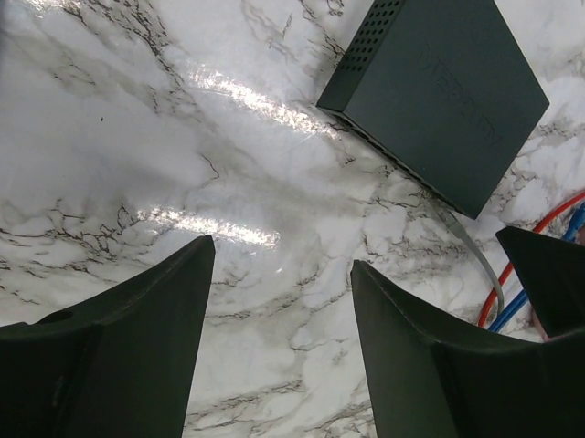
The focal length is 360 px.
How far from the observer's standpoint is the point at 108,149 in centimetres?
15.3

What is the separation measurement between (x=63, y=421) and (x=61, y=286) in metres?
0.129

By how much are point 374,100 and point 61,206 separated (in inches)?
6.04

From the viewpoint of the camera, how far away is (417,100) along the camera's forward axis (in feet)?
0.638

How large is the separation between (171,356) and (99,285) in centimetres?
9.2

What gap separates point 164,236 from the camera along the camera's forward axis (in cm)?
18.1

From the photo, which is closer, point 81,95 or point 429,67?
point 81,95

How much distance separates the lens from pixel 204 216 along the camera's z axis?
187 mm

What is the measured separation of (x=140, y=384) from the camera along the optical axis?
0.275 ft

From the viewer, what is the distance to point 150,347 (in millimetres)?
89

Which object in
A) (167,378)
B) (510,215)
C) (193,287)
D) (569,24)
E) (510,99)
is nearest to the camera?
(167,378)

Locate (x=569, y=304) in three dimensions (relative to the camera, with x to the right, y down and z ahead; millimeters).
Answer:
(171, 51, 220)

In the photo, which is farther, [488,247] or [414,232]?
[488,247]

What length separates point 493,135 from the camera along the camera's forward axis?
0.239 m

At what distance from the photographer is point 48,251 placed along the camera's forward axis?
15.7cm

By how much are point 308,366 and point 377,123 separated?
19.2cm

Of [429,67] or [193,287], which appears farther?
[429,67]

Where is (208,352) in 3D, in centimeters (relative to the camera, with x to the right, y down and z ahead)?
(-5.4, 8.2, 22.5)

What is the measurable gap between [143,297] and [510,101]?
25.2 cm

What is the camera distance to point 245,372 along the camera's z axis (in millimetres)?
249

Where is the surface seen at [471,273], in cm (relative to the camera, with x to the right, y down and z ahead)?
(17.3, 4.9, 34.9)

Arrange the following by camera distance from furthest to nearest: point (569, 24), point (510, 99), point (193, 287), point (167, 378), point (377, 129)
point (569, 24), point (510, 99), point (377, 129), point (193, 287), point (167, 378)

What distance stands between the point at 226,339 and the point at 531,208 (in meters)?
0.324
